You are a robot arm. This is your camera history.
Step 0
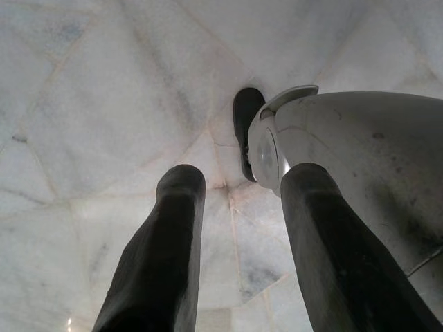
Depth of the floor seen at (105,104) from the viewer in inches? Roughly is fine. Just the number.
22
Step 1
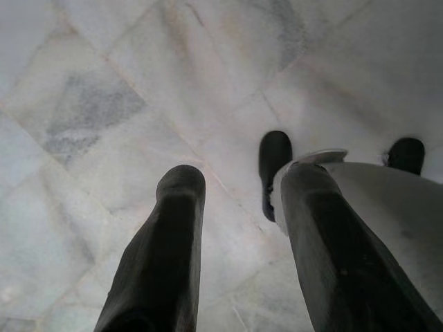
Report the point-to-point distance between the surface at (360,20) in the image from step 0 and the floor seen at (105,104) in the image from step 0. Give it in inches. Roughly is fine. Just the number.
21
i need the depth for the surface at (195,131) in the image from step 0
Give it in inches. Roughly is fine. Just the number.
23
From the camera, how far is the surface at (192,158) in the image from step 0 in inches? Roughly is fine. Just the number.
23
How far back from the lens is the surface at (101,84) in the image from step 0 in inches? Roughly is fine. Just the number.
22
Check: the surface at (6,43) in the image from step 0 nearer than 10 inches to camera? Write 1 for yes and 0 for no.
0
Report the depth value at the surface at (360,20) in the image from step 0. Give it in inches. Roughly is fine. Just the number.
21
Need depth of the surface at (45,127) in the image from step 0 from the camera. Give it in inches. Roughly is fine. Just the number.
23
